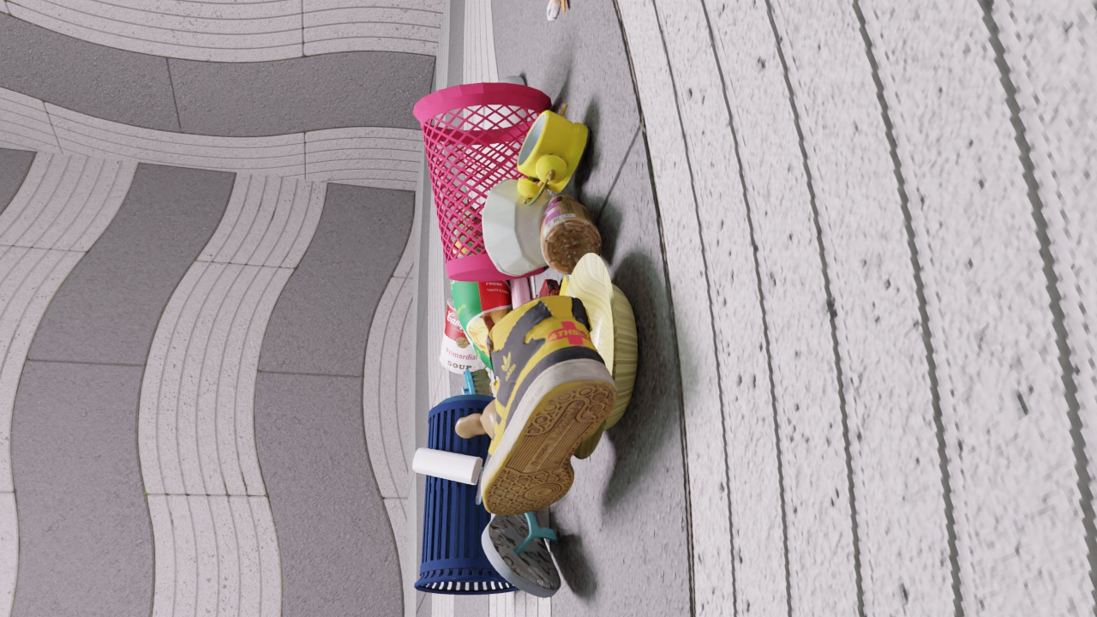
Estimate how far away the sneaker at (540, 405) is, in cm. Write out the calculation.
Edges: (558, 295), (543, 508)
Actual size parallel to the image plane ~ 18.8 cm
Apparent size = sqrt((558 - 543)**2 + (508 - 295)**2) = 214 px
Focal length ~ 790 px
Depth = focal length * actual size / apparent size = 790 * 18.8 / 214 = 69.4 cm
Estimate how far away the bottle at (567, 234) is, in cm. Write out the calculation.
Edges: (567, 194), (567, 274)
Actual size parallel to the image plane ~ 8.5 cm
Apparent size = 274 - 194 = 80 px
Depth = focal length * actual size / apparent size = 790 * 8.5 / 80 = 83.9 cm
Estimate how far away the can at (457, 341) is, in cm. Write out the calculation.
Edges: (447, 298), (482, 369)
Actual size parallel to the image plane ~ 13.7 cm
Apparent size = sqrt((482 - 447)**2 + (369 - 298)**2) = 79 px
Depth = focal length * actual size / apparent size = 790 * 13.7 / 79 = 137.0 cm
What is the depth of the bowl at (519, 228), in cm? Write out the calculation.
Edges: (514, 179), (515, 277)
Actual size parallel to the image plane ~ 11.6 cm
Apparent size = sqrt((515 - 514)**2 + (277 - 179)**2) = 98 px
Depth = focal length * actual size / apparent size = 790 * 11.6 / 98 = 93.5 cm
